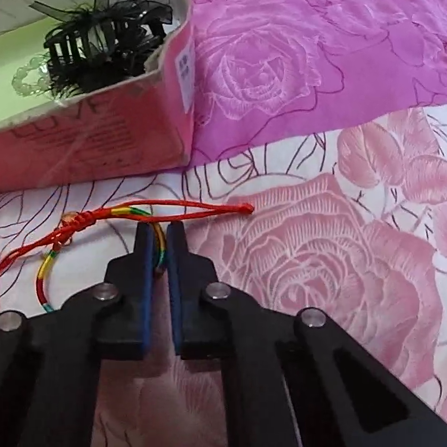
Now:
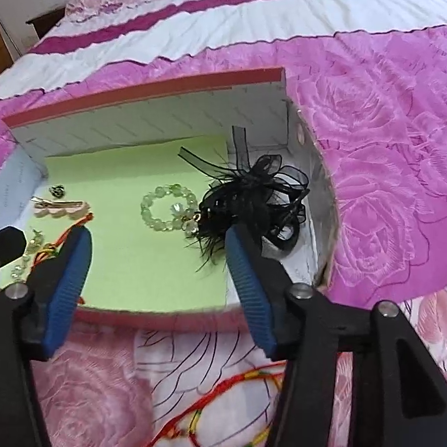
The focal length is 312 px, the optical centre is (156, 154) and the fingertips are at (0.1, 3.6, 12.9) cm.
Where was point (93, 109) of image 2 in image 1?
out of view
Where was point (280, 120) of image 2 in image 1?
out of view
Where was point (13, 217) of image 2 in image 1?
out of view
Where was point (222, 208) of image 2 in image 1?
[70, 43]
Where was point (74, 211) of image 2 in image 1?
out of view
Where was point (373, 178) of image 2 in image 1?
[265, 15]
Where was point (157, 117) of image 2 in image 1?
out of view
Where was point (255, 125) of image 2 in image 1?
out of view
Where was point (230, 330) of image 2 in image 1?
[84, 179]
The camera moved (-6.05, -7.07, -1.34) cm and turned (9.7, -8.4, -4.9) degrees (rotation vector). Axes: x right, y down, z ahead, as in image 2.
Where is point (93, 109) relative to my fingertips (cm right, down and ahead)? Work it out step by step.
In image 1: out of view, so can't triangulate
Depth ≈ 26.8 cm
Right of the camera ≈ -5.6 cm
Down from the camera ≈ -3.9 cm
From the fingertips = (right, down, depth) - fingertips = (-5.6, -3.9, 26.8) - (0.1, 3.6, 12.9) = (-5.7, -7.5, 13.9) cm
Between the fingers? no
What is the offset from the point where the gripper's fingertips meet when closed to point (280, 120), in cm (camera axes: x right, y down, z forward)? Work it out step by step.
In image 1: out of view, so can't triangulate
Depth ≈ 24.0 cm
Right of the camera ≈ 10.1 cm
Down from the camera ≈ -2.7 cm
From the fingertips = (right, down, depth) - fingertips = (10.1, -2.7, 24.0) - (0.1, 3.6, 12.9) = (10.0, -6.3, 11.1) cm
Between the fingers? no
